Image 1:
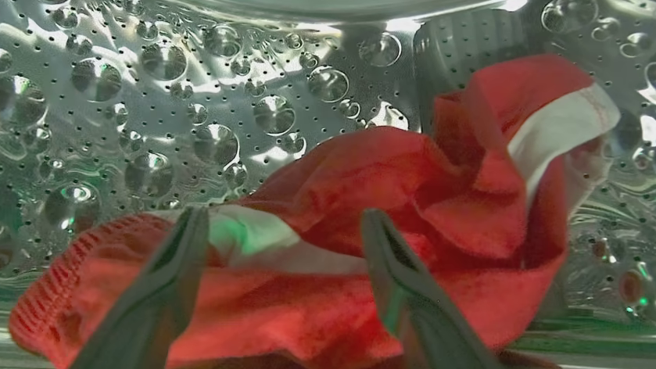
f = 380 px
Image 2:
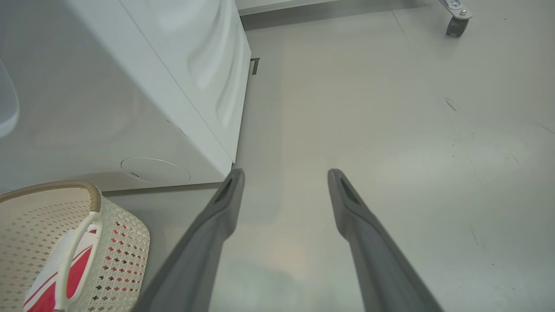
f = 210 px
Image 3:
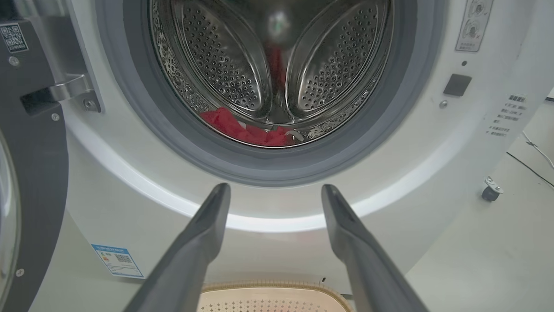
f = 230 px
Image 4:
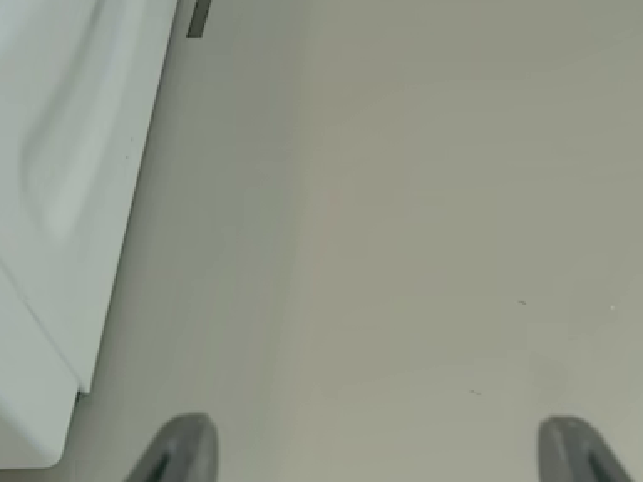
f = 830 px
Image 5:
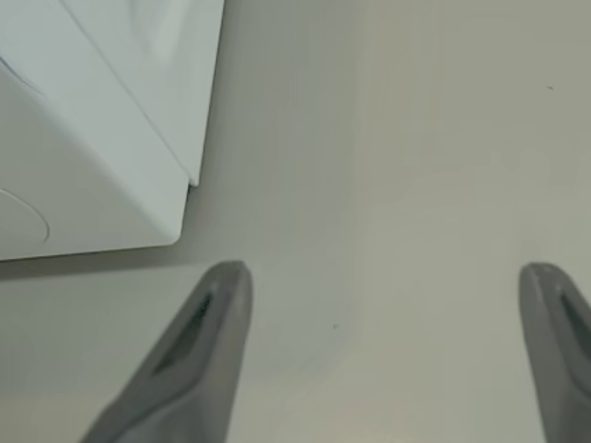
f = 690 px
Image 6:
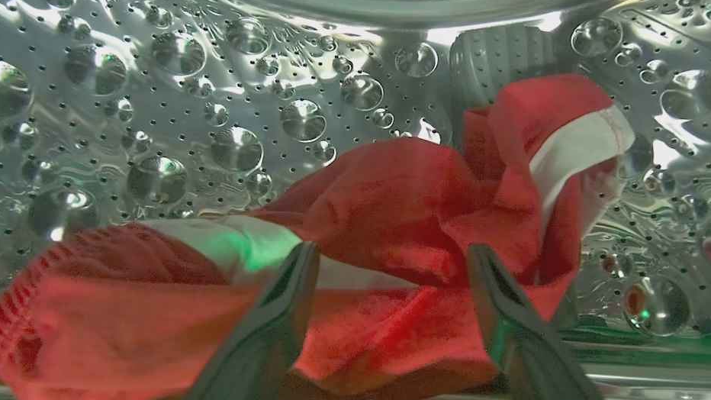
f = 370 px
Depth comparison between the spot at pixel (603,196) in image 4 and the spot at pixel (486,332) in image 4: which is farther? the spot at pixel (603,196) in image 4
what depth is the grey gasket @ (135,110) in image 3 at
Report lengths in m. 0.27 m
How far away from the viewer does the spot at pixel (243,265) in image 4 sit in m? 0.51 m
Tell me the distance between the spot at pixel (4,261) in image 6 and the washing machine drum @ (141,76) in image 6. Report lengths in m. 0.11 m
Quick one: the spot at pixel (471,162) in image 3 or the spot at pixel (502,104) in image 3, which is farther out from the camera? the spot at pixel (471,162) in image 3
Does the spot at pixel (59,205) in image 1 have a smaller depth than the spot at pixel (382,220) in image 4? yes
